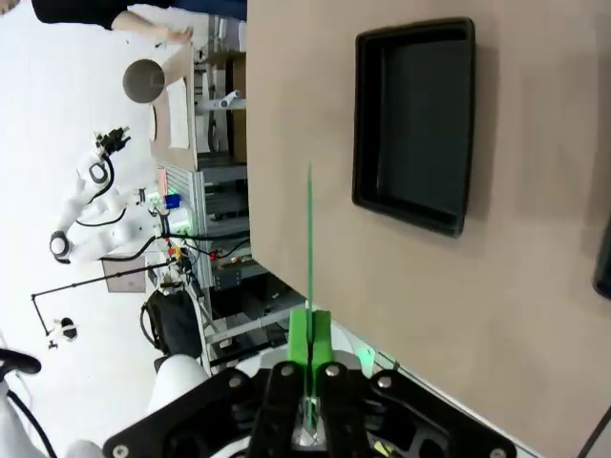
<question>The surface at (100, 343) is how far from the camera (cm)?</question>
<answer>277.0 centimetres</answer>
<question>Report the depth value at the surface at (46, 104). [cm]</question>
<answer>213.4 centimetres</answer>
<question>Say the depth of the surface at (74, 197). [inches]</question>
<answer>54.1 inches</answer>
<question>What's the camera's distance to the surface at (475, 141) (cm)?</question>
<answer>26.9 centimetres</answer>
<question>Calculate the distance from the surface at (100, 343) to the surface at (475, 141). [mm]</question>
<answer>3457 millimetres</answer>
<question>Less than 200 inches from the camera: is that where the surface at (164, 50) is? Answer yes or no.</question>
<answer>Yes</answer>
